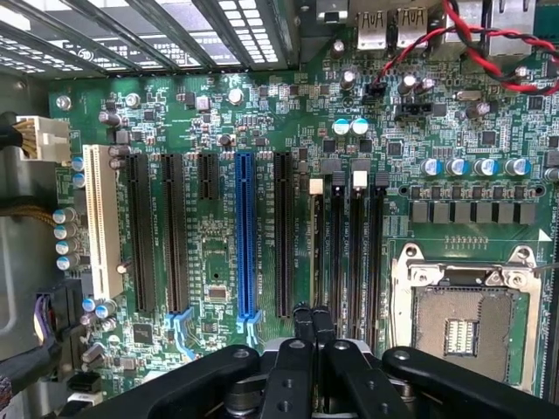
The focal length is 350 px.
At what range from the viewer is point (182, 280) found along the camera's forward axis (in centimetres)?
19.6

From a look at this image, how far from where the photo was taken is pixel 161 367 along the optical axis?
8.22 inches

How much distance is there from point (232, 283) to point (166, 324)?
0.048 metres

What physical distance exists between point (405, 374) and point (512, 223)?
119 millimetres

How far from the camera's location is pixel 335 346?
108 millimetres

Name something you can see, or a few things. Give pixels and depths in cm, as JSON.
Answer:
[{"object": "motherboard", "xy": [219, 236], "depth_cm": 19.4}]

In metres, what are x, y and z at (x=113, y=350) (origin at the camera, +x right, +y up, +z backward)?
(-0.102, -0.085, -0.211)

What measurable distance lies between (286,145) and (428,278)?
10.2 cm

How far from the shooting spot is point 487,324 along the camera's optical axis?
18.1 cm

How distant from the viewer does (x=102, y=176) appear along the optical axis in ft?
0.602

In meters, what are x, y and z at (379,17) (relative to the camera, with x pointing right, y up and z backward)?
(0.046, 0.089, -0.155)

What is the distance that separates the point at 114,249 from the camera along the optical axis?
19.4 centimetres

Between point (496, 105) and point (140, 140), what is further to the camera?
point (140, 140)

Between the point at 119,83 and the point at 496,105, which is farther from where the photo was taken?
the point at 119,83

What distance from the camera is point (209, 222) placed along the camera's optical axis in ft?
0.636

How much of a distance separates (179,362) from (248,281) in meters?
0.070

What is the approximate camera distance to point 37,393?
0.669 ft
